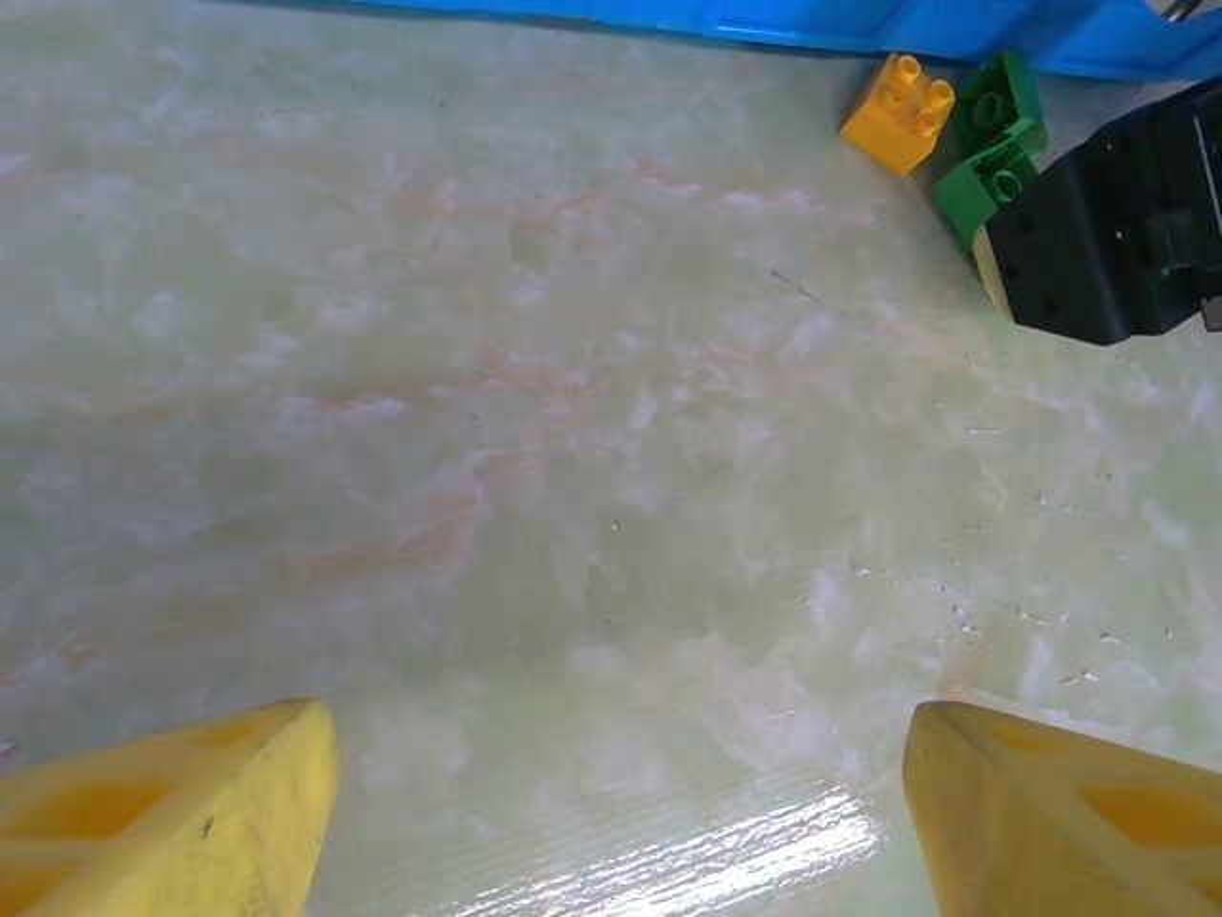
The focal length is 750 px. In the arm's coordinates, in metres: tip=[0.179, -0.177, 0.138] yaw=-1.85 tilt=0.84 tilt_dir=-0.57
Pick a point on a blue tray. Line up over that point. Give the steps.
Blue tray: pixel (1114, 39)
Going straight down, the gripper lands at: (483, 682)
Error right in the picture ≈ 0.228 m
Error up in the picture ≈ 0.246 m
Picture right, in the arm's axes = (cos(yaw), sin(yaw)) = (cos(-1.85), sin(-1.85)) = (-0.276, -0.961)
Picture up, in the arm's axes = (-sin(yaw), cos(yaw)) = (0.961, -0.276)
Move = error right × picture right + error up × picture up = 0.228 × (-0.276, -0.961) + 0.246 × (0.961, -0.276) = (0.173, -0.287) m
New position = tip + move = (0.179, -0.177) + (0.173, -0.287) = (0.352, -0.464) m
Distance to move = √(0.173² + (-0.287)²) = 0.335 m
Lined up before the move (within 0.02 m)? 0.335 ≥ 0.02, so no
